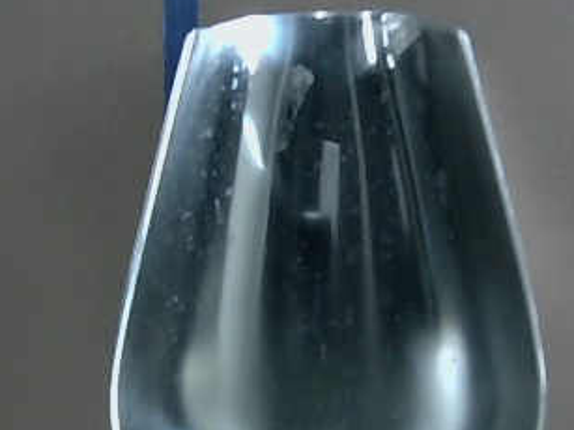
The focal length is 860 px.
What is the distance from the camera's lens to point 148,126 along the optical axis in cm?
24.3

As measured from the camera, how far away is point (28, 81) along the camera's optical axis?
24.7 cm

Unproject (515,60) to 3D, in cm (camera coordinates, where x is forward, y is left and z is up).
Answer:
(23.5, -6.2, 4.2)

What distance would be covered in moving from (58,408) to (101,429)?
13mm

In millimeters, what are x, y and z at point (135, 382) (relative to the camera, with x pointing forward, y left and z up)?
(211, 37, -41)

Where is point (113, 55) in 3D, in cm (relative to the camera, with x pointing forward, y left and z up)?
(24.5, 4.8, 4.4)

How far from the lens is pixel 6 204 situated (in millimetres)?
246

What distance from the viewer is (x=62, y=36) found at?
247 mm

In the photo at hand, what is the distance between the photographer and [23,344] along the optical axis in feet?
0.800

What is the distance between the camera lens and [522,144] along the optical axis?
0.233 metres

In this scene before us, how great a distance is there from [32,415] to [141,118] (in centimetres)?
8.9

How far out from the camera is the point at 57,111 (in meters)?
0.246

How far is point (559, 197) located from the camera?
23.2 cm

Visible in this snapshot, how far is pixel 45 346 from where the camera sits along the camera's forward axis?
0.243 m
